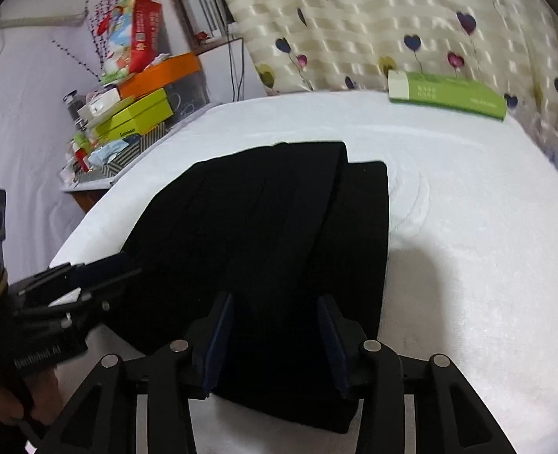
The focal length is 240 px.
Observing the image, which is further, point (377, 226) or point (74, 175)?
point (74, 175)

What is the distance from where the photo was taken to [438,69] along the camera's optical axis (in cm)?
39.1

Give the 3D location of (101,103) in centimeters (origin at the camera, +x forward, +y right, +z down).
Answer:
(48.4, -50.2, -36.5)

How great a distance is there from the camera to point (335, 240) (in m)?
0.152

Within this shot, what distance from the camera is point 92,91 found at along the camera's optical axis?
0.718m

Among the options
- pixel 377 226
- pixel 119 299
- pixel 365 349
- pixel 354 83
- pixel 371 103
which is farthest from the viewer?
pixel 354 83

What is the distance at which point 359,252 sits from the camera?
142 mm

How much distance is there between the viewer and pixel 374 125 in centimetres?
29.9

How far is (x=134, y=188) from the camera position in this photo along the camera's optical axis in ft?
1.105

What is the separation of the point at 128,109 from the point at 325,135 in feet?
1.751

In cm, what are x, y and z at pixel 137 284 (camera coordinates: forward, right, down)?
(13.3, -9.2, 3.6)

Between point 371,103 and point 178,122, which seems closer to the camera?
point 371,103

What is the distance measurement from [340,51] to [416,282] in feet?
1.823

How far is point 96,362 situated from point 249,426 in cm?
13.8

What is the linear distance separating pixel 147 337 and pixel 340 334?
0.128m

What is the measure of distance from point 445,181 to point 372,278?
0.459 feet

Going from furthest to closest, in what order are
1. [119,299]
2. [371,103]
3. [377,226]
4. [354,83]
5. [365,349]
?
[354,83]
[371,103]
[377,226]
[119,299]
[365,349]

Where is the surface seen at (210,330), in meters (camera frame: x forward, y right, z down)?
(0.083, -0.026, 0.039)

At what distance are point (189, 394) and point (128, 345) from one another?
11.9 cm

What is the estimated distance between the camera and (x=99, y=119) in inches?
19.89

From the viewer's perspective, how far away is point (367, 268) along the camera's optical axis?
0.438 feet

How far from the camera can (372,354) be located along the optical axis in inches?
2.68

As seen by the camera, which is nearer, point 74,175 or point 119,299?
point 119,299
